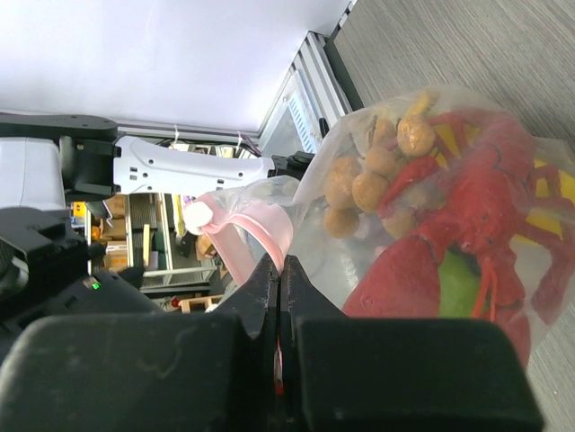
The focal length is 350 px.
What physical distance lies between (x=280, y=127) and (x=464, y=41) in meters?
0.429

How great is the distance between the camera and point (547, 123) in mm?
310

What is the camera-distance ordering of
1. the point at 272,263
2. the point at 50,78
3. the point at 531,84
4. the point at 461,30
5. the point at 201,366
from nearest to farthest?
the point at 201,366, the point at 272,263, the point at 531,84, the point at 461,30, the point at 50,78

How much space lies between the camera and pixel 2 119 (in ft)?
1.184

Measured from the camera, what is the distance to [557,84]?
11.93 inches

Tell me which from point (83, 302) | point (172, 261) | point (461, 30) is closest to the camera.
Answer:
point (83, 302)

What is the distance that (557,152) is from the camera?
0.293m

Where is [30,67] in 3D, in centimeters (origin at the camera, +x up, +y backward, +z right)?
(24.0, -56.7, -42.0)

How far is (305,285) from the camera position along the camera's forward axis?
10.1 cm

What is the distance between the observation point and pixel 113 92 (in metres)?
0.650

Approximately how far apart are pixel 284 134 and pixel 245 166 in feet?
1.016

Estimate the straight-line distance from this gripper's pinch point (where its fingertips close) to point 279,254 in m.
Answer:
0.020

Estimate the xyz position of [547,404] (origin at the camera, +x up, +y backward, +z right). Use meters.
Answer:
(-0.171, -0.316, 0.234)

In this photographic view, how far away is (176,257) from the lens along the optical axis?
353.1 centimetres

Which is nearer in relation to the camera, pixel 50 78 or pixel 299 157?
pixel 299 157

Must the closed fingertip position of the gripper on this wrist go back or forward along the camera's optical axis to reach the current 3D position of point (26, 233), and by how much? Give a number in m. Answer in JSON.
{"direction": "forward", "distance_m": 0.042}

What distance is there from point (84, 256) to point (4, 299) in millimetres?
43

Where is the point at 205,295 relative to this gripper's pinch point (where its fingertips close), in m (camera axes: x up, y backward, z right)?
(-0.813, -3.510, -0.868)

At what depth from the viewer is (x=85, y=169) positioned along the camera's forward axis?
1.331 feet

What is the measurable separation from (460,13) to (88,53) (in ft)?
1.815

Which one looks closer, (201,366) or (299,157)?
(201,366)

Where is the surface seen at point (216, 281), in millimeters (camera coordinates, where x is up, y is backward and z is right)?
(-654, -3516, -728)

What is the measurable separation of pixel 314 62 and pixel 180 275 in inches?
128.26

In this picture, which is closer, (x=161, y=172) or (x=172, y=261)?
(x=161, y=172)

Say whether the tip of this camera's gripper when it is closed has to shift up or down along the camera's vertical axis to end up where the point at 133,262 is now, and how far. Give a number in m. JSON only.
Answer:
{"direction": "down", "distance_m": 0.448}

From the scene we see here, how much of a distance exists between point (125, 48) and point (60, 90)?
0.148m

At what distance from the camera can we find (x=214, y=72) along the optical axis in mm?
676
